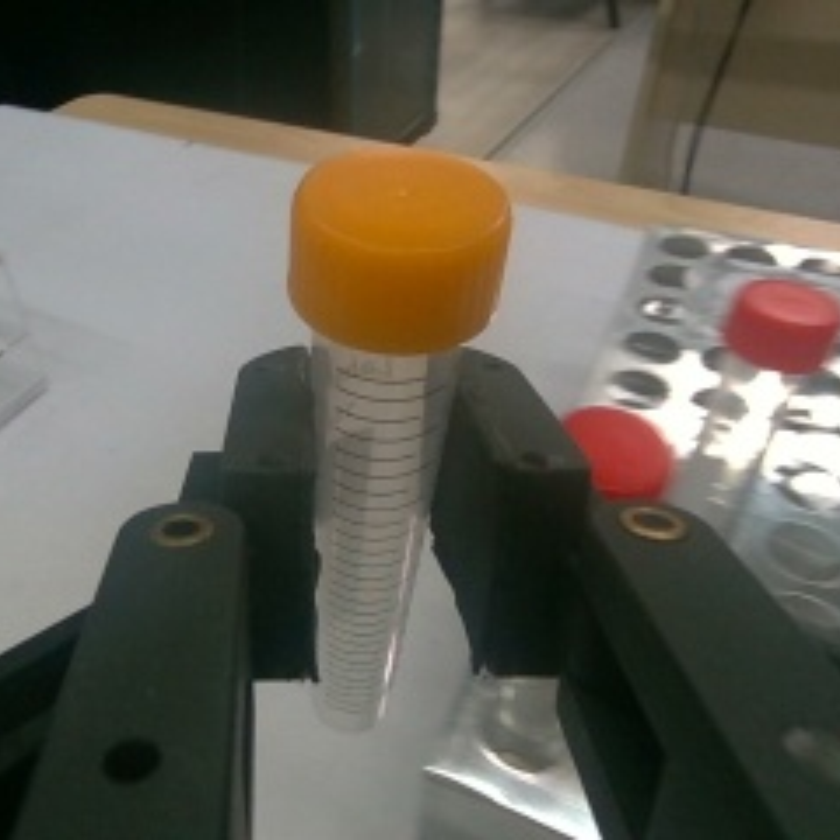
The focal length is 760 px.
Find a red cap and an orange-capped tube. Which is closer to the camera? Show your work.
Red cap: pixel (785, 323), depth ≈ 14.6 cm
Orange-capped tube: pixel (397, 208), depth ≈ 6.6 cm
Depths: 6.6 < 14.6
Closer to the camera: orange-capped tube
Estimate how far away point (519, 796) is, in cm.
14.2
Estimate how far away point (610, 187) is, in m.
0.524
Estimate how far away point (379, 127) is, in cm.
184.7
